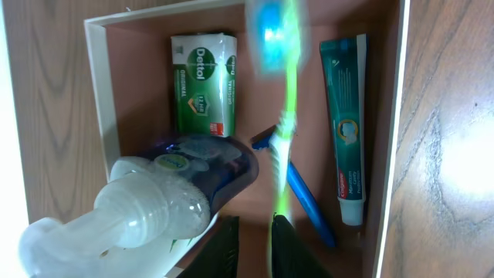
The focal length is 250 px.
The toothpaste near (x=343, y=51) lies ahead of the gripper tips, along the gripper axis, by 123 mm.
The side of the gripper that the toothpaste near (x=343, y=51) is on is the right.
